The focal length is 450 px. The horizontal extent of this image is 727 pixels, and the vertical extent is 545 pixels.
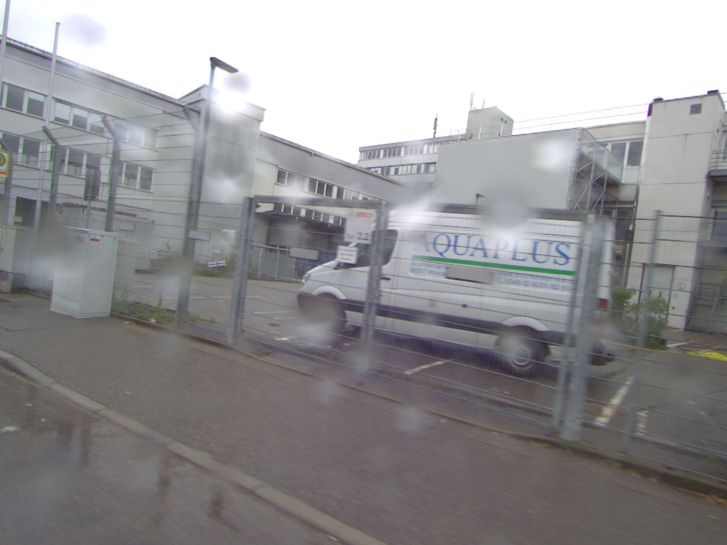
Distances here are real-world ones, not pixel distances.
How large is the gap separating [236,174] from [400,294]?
3766cm

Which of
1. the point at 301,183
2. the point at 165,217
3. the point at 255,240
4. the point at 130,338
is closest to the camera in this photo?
the point at 255,240

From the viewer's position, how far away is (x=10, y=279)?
10.2m

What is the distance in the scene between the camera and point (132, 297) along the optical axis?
8.16m

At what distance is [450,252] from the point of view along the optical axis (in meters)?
7.63

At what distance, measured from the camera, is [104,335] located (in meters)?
6.94

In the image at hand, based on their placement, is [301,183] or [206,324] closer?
[206,324]

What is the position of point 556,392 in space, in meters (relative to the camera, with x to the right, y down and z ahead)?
(2.88, 1.72, 6.53)

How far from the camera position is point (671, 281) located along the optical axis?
23.4 metres

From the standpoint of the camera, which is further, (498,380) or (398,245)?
(398,245)

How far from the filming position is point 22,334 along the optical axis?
656 cm

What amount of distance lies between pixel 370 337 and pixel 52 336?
473 cm

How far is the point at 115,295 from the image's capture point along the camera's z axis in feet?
28.1

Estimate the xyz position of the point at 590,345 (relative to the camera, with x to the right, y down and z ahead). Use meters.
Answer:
(2.07, 0.64, 3.99)

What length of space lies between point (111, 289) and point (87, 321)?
0.66 meters

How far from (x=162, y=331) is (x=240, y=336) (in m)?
1.77

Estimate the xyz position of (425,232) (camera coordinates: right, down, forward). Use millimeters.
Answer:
(1091, -681, 7873)

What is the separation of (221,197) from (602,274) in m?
40.9

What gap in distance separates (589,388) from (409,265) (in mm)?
4321

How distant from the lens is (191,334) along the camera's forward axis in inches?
286

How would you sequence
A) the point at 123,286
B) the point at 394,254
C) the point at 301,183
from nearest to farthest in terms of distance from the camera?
the point at 394,254
the point at 123,286
the point at 301,183

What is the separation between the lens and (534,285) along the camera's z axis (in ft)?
22.8

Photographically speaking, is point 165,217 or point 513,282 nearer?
point 513,282
